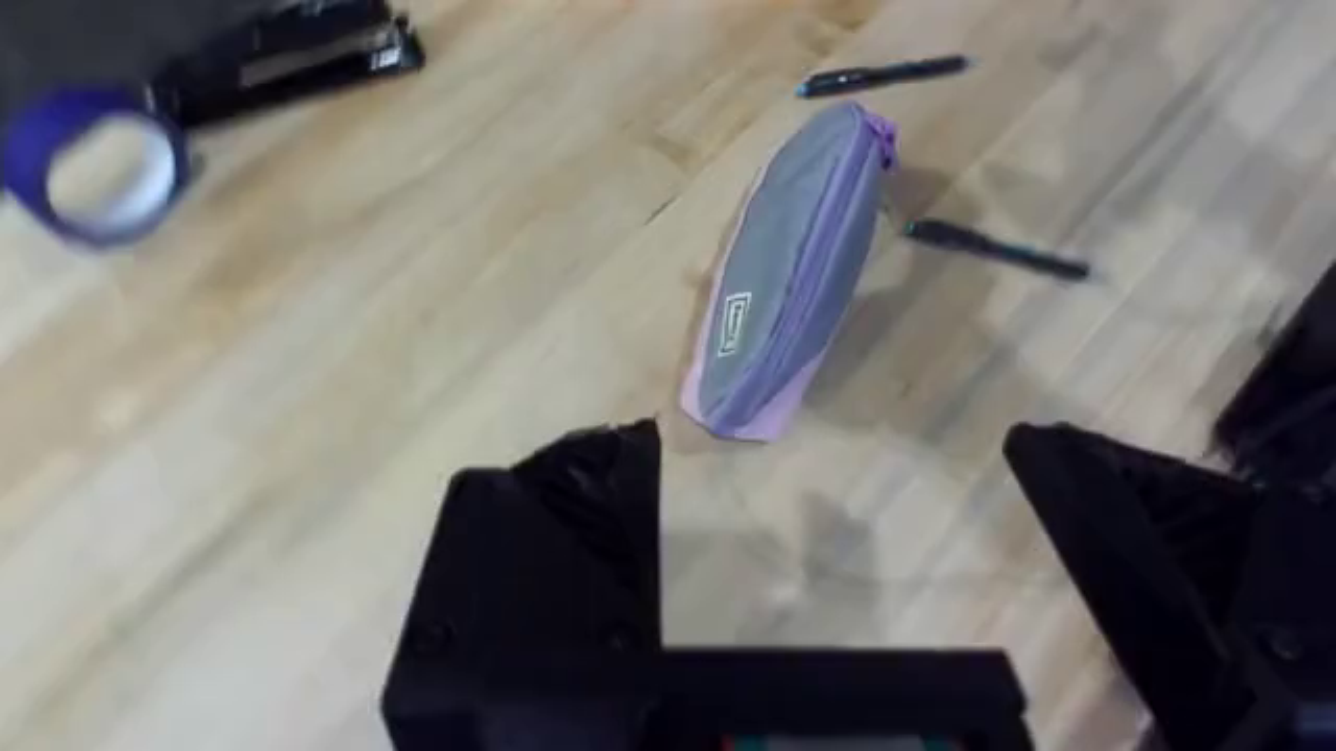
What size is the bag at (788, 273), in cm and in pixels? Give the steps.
Actual size: about 21.8 cm
Edges: (720, 436), (859, 108)
Size in the image = sqrt((859 - 720)^2 + (436 - 108)^2) = 356 px
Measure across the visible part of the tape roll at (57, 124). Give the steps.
Actual size: about 9.2 cm
Edges: (44, 221), (145, 102)
Size in the image = sqrt((145 - 44)^2 + (221 - 102)^2) = 156 px
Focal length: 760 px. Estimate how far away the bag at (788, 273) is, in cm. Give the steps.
Depth = focal length * actual size / size in the image = 760 * 21.8 / 356 = 46.5 cm
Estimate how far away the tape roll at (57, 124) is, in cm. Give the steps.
Depth = focal length * actual size / size in the image = 760 * 9.2 / 156 = 44.8 cm
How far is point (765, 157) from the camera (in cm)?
55.5
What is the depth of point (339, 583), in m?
0.462
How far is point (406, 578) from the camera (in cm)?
46.4
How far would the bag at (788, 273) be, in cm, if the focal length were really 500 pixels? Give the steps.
Depth = focal length * actual size / size in the image = 500 * 21.8 / 356 = 30.6 cm
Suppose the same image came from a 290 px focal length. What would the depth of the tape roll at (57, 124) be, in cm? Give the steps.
Depth = focal length * actual size / size in the image = 290 * 9.2 / 156 = 17.1 cm
